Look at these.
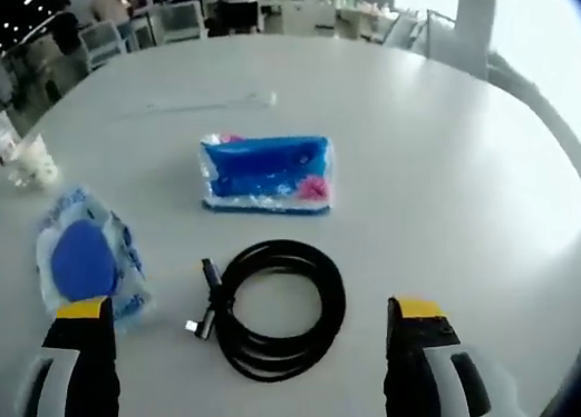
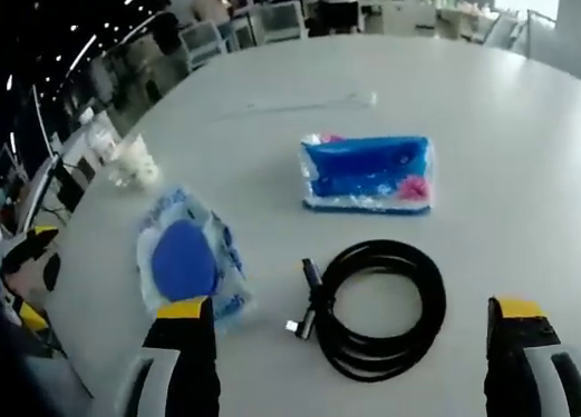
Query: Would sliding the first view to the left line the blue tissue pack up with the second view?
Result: No.
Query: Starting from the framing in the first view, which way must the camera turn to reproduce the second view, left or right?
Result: Left.
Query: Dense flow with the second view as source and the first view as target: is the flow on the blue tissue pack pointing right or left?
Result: Left.
